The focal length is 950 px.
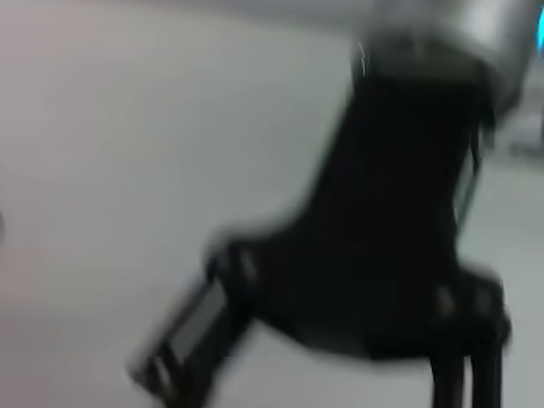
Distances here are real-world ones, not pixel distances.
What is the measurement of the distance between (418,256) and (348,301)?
0.080 ft

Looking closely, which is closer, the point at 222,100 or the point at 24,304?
the point at 24,304

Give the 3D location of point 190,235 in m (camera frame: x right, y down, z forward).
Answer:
(-0.046, 0.018, 0.547)

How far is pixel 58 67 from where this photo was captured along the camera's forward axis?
68.9 centimetres

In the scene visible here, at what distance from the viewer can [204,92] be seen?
675mm

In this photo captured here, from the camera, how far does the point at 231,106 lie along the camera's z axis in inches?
26.05

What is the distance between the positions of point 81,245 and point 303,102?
210 millimetres

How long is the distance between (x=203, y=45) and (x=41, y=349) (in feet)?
1.073

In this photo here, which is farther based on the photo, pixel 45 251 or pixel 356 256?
pixel 45 251

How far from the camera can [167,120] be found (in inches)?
25.29

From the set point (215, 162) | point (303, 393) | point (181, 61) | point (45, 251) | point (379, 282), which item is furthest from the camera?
point (181, 61)

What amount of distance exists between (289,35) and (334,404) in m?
0.379

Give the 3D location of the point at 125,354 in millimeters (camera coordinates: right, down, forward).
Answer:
(-72, 74, 470)

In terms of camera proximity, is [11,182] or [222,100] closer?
[11,182]

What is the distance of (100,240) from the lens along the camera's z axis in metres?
0.539

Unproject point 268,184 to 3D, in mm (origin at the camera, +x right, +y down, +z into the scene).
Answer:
(-2, -12, 591)

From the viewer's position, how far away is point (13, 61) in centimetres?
69.1

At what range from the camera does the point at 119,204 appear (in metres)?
0.566

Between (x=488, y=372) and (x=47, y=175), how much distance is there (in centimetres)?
37.7

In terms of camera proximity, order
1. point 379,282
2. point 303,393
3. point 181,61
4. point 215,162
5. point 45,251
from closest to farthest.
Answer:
point 379,282
point 303,393
point 45,251
point 215,162
point 181,61

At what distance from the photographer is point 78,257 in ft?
1.728

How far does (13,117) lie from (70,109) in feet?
0.121

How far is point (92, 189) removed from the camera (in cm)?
57.7
